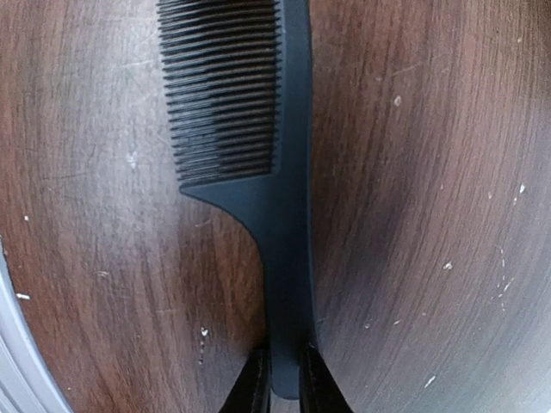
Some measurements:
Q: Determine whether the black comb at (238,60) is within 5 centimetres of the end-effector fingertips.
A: No
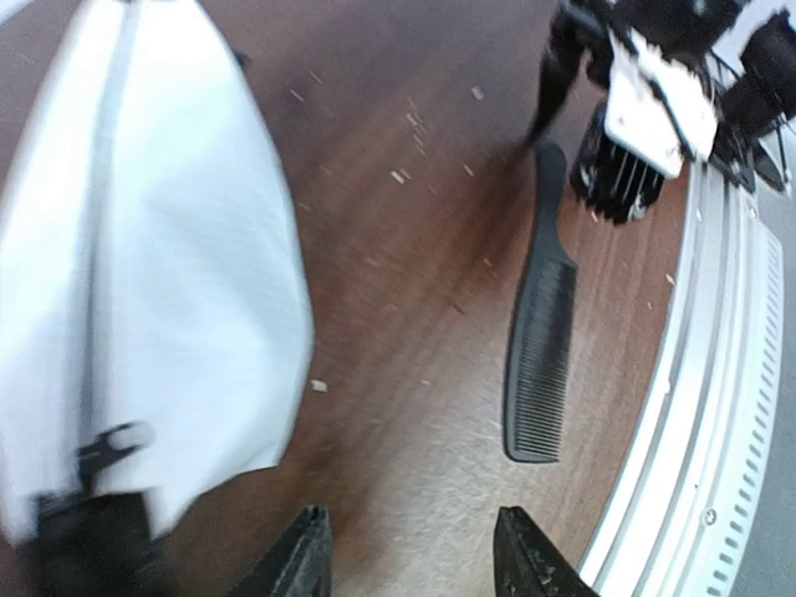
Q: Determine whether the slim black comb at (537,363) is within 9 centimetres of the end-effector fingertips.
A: No
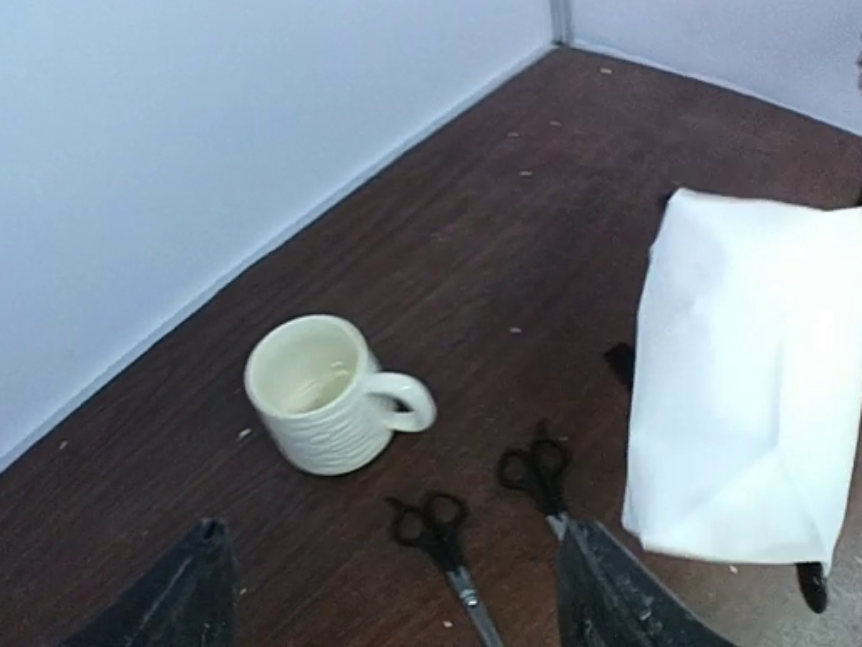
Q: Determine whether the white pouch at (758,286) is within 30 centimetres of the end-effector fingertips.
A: Yes
